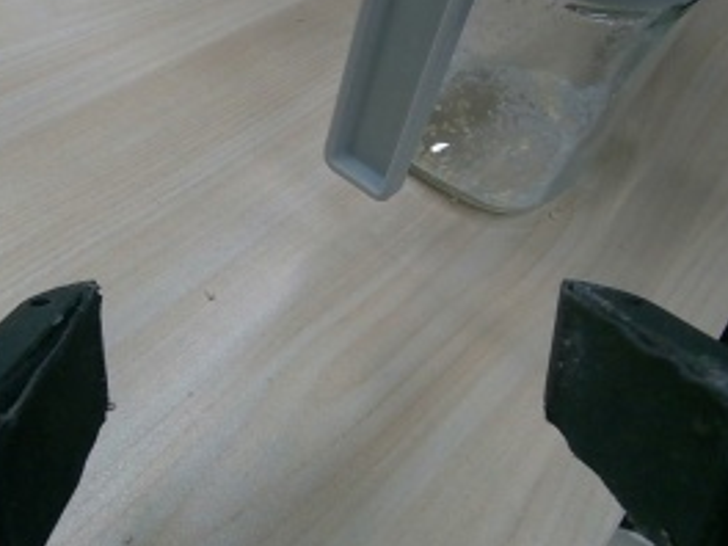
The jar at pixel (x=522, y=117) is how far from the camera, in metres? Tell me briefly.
Its depth is about 0.163 meters.

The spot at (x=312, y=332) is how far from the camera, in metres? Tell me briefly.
Its depth is about 0.153 meters.

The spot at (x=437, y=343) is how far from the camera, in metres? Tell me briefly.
Its depth is about 0.159 meters.

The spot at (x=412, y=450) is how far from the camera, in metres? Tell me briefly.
Its depth is about 0.140 meters.

